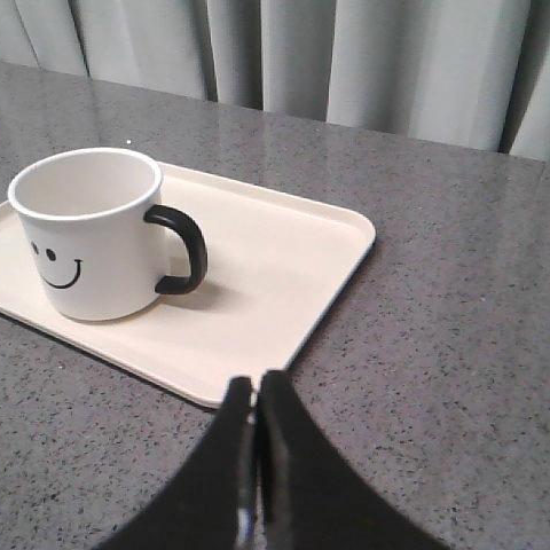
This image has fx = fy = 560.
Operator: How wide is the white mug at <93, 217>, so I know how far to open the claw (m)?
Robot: I'd estimate 0.089m.
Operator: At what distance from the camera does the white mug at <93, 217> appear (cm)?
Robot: About 32.2cm.
